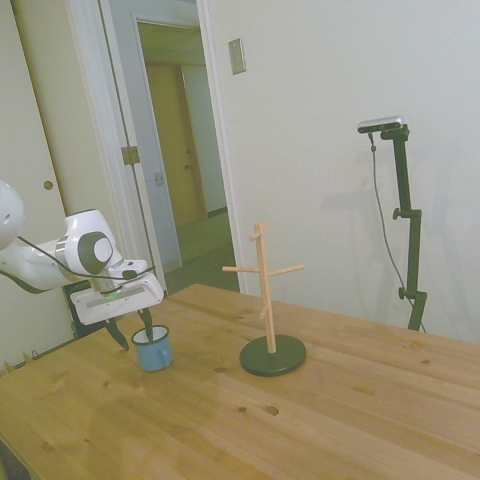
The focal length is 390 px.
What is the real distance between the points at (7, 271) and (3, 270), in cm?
0.8
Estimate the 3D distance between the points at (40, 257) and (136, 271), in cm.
19.2
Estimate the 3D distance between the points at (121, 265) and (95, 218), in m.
0.119
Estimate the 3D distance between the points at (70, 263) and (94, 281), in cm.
12.3
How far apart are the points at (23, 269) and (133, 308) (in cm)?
25.0
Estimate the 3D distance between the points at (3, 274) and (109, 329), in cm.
28.0
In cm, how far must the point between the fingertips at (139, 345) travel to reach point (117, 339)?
5.4
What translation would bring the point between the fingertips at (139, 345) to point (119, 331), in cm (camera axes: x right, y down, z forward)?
-4.4, -3.7, -1.3
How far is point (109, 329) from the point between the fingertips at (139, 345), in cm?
8.3
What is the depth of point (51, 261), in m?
0.757
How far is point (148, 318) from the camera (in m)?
0.931
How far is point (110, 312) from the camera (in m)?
0.913
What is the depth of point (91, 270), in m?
0.770
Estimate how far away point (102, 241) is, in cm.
80.6
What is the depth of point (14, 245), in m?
0.739
